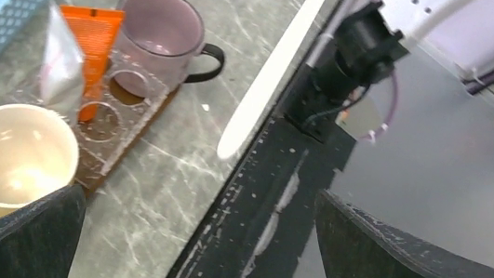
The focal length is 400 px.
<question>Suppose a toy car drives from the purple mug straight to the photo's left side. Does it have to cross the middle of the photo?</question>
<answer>no</answer>
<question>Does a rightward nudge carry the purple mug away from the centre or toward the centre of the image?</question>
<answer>toward the centre</answer>
